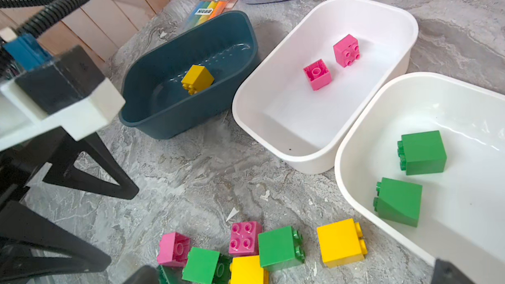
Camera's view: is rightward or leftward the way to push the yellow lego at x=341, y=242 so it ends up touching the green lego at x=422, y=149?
Rightward

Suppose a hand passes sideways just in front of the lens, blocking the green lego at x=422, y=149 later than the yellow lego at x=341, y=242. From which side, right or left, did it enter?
Left

